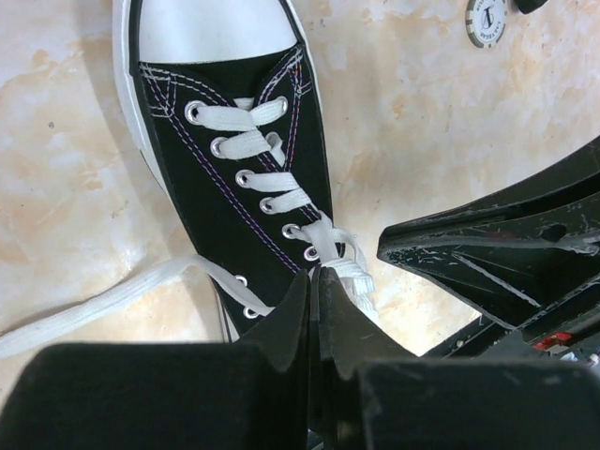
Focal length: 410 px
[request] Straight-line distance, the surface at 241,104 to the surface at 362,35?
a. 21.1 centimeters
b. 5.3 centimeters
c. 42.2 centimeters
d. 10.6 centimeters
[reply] d.
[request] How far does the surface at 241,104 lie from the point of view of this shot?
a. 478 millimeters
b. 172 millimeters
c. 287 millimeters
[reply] b.
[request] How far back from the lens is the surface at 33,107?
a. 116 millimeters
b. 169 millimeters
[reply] b.
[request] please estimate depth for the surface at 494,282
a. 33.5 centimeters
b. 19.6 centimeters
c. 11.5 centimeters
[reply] b.
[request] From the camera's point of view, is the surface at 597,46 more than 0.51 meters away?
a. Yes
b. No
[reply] b.
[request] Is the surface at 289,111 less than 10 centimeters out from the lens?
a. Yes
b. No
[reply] b.
